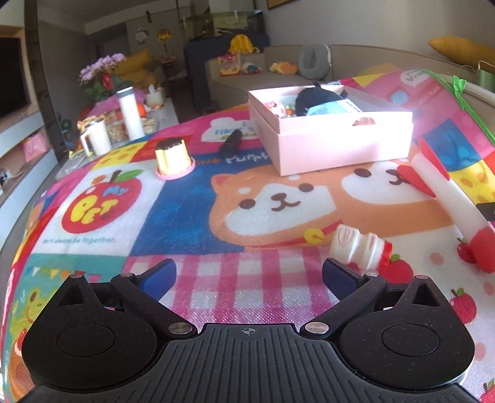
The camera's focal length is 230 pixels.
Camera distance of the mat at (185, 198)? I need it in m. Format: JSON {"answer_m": 0.253}
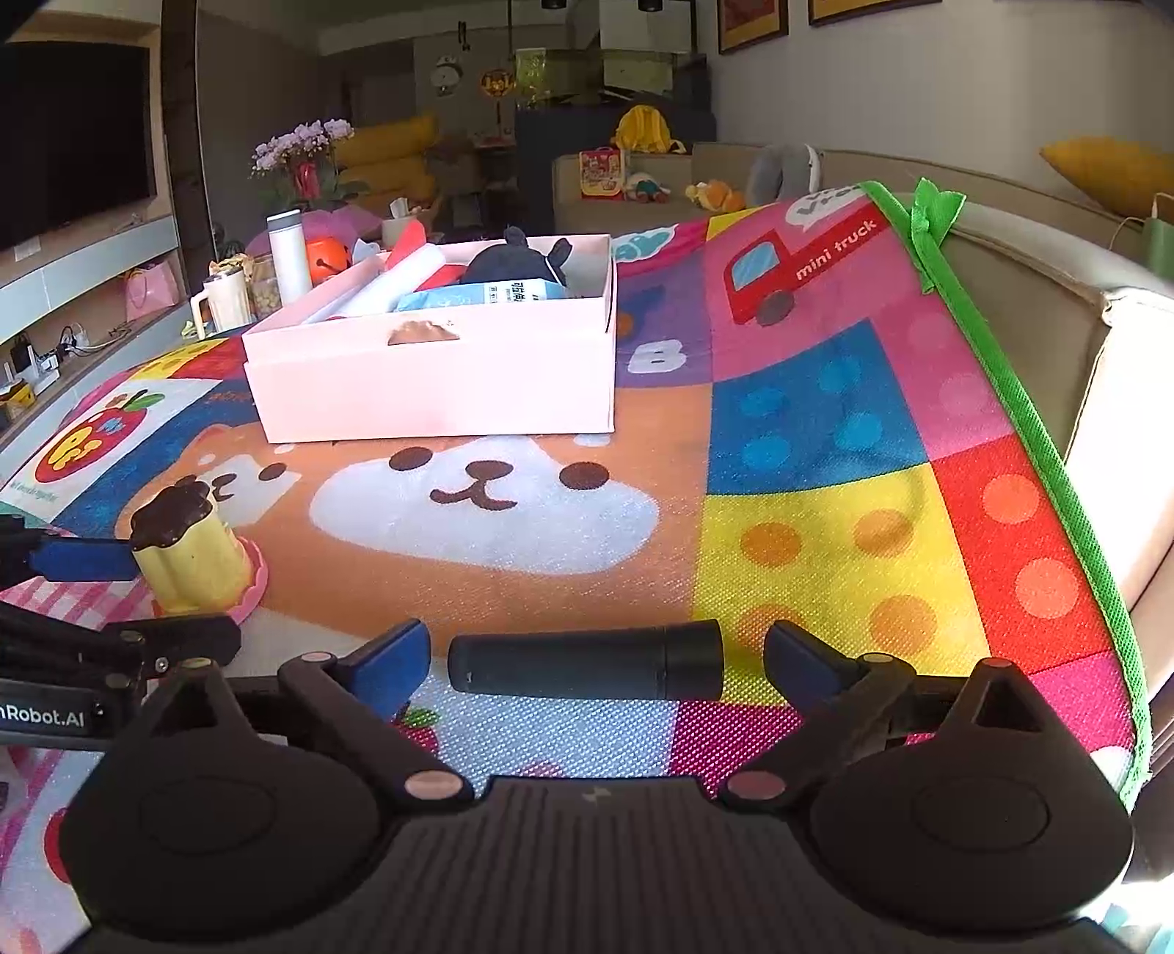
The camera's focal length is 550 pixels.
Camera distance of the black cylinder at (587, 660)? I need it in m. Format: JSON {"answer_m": 0.143}
